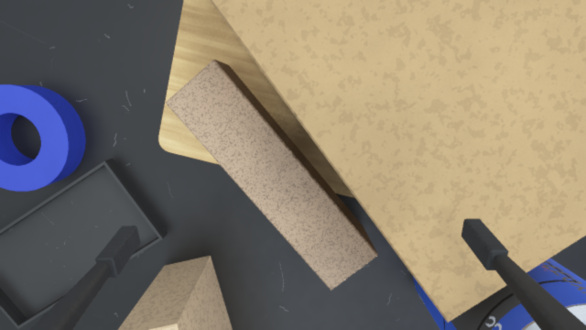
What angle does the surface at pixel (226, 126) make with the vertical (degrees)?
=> 90 deg
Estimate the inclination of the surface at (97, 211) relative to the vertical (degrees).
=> 90 deg
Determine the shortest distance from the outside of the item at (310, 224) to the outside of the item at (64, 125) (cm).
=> 7 cm
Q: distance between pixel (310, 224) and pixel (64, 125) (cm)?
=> 16 cm
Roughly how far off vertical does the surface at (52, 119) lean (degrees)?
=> 90 deg
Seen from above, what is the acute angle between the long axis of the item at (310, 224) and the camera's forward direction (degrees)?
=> 38 deg
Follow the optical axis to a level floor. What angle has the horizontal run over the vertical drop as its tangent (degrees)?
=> 11 deg
